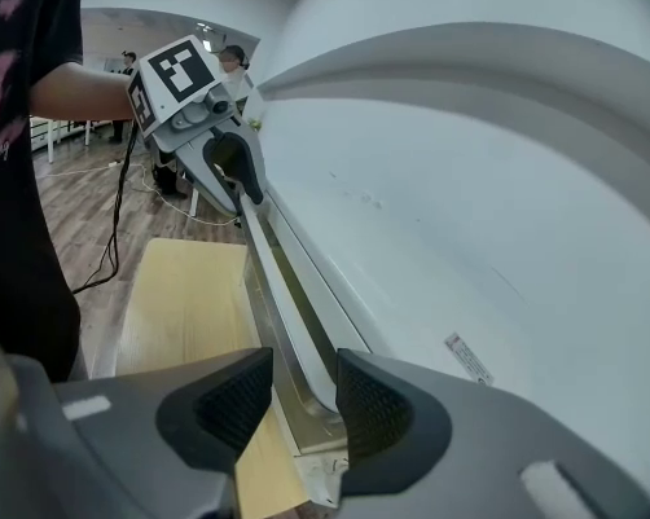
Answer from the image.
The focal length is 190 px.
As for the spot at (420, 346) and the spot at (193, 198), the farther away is the spot at (193, 198).
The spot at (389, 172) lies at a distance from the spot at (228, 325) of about 23.5 inches.
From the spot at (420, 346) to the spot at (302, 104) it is 59.3 inches.
